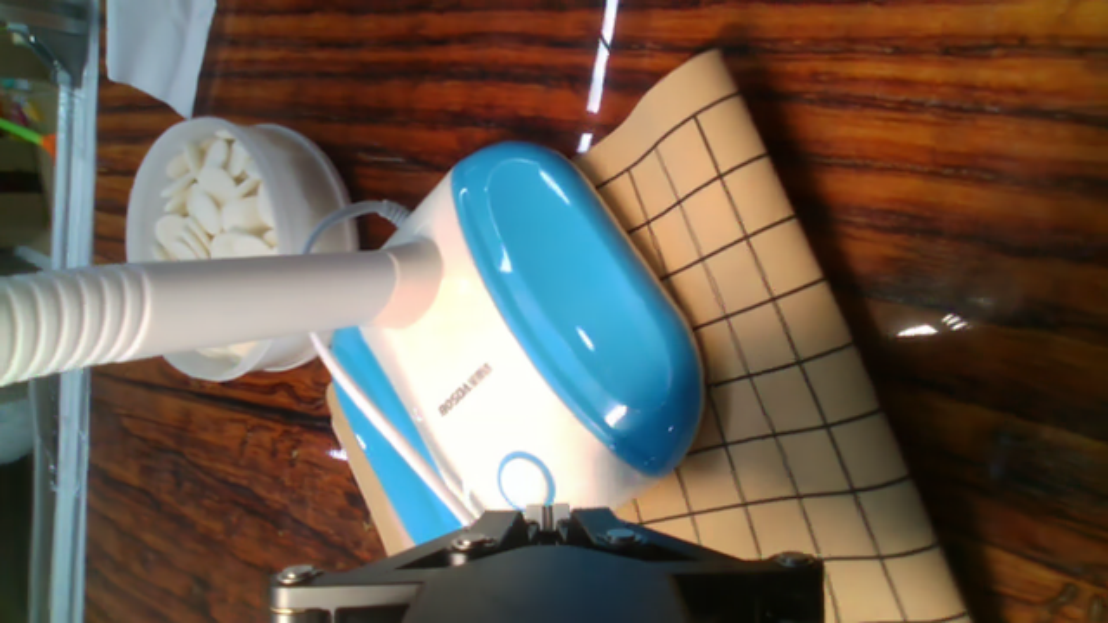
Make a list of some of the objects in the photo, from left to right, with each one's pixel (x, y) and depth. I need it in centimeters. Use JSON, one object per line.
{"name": "white paper", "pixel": [156, 47], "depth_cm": 47.0}
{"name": "white pill", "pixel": [167, 231], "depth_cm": 41.4}
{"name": "white pill", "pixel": [201, 206], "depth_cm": 39.9}
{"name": "white pill", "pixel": [215, 182], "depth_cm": 39.2}
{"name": "white pill", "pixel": [217, 154], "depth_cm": 39.2}
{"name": "white pill", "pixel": [224, 244], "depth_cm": 38.9}
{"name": "white pill", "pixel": [239, 156], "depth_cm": 38.4}
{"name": "white pill", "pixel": [241, 213], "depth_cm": 37.9}
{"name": "white pill", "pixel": [246, 244], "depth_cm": 37.9}
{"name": "white plastic container", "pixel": [303, 186], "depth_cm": 37.3}
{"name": "brown grid paper", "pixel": [795, 449], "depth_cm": 27.2}

